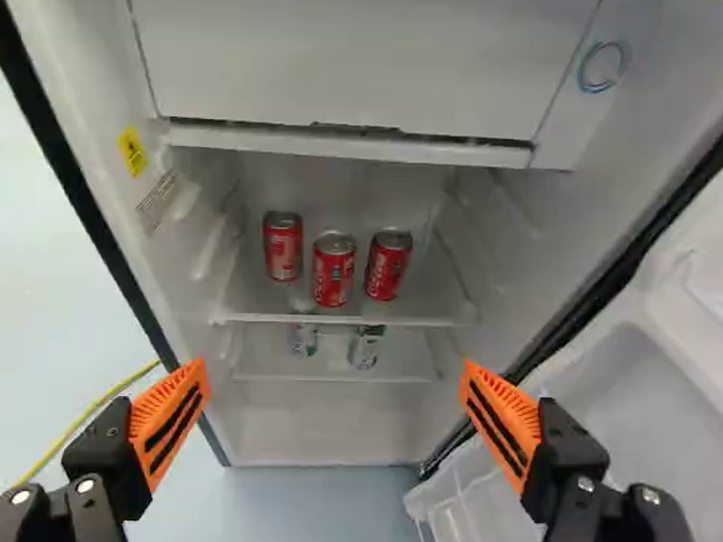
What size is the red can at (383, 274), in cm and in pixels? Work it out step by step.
Real size: about 11.0 cm
Edge pixels: (378, 300), (395, 228)
Apparent size = sqrt((395 - 378)^2 + (300 - 228)^2) = 74 px
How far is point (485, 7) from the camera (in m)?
0.219
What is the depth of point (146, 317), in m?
0.328
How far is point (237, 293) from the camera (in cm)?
52.7
